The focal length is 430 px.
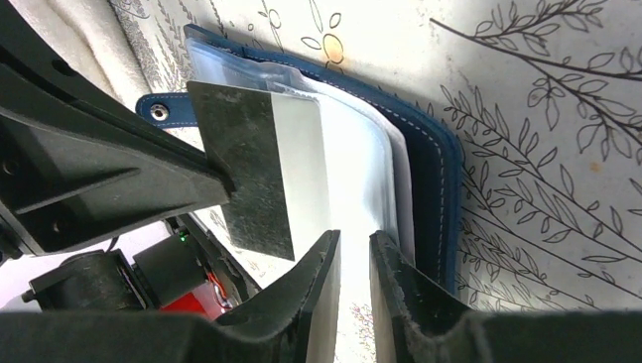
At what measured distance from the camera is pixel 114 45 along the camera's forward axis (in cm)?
32.7

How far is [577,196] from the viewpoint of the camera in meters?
0.08

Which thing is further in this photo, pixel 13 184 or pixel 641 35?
pixel 13 184

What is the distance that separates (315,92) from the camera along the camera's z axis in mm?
137

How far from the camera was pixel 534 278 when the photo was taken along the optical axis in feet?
0.34

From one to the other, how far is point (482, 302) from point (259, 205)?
9.7 cm

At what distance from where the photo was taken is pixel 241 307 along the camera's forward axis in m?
0.08

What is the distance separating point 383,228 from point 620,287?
0.07 meters

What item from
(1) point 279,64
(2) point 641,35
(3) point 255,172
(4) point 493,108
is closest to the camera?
(2) point 641,35

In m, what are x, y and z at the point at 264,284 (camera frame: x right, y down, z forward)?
(-0.045, 0.082, 0.347)

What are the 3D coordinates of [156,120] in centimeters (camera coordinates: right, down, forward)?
(-8.0, -3.0, 21.8)

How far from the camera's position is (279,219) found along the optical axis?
18.1cm

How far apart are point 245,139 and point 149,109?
79 millimetres

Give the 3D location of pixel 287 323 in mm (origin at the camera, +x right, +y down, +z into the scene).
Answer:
(-5, 23, 69)

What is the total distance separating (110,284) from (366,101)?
376 mm

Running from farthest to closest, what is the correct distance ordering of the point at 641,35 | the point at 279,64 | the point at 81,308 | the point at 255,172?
the point at 81,308, the point at 255,172, the point at 279,64, the point at 641,35

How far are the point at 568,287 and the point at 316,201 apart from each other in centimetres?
9.4

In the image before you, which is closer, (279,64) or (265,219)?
(279,64)

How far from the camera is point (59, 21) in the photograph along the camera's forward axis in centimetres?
32.0

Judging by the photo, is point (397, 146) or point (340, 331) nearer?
point (397, 146)

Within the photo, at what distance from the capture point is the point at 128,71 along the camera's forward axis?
33.5cm

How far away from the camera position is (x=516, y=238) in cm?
10.1

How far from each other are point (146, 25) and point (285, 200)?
0.569ft
